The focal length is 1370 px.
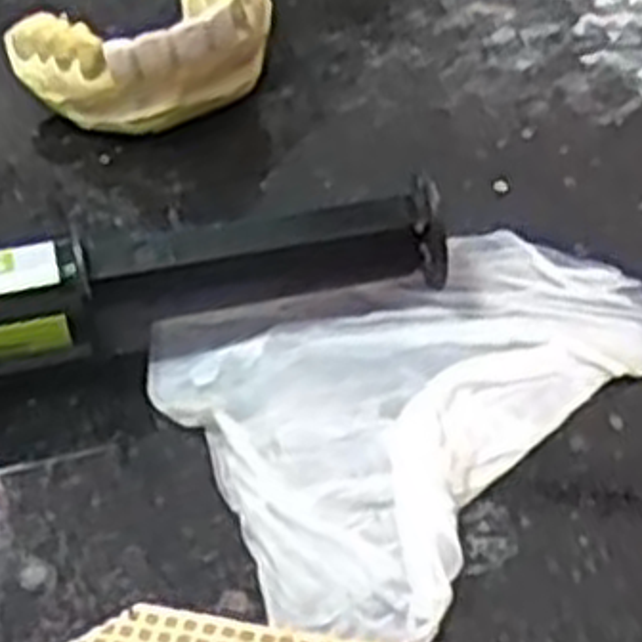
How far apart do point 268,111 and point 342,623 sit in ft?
0.428

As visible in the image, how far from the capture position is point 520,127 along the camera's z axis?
27.8cm

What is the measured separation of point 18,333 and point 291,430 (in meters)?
0.046

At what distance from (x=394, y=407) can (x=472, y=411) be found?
1.3 centimetres

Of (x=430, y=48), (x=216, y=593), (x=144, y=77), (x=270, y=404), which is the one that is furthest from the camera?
(x=430, y=48)

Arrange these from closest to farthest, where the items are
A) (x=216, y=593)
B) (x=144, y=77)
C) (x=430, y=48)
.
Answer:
(x=216, y=593), (x=144, y=77), (x=430, y=48)

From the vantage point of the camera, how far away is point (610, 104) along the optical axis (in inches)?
11.16

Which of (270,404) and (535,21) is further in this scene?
(535,21)

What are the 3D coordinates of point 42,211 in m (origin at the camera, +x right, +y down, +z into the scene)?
(-0.054, -0.021, 0.268)

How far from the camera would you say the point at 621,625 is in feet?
0.625

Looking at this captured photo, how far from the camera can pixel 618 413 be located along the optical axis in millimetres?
219

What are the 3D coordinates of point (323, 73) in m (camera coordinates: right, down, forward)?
(0.001, -0.054, 0.297)

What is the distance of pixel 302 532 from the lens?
0.670 feet

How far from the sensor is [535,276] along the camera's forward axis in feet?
0.799

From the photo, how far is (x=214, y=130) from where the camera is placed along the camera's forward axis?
285mm

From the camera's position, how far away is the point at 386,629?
7.54 inches

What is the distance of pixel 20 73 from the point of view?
0.284 m

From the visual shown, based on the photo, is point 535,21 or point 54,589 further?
point 535,21

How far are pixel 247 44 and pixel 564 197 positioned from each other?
2.83 inches

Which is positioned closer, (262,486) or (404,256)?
(262,486)

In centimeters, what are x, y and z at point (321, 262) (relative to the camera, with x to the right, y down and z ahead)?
(0.0, -1.0, 23.0)

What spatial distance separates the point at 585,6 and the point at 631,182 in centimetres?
6.7
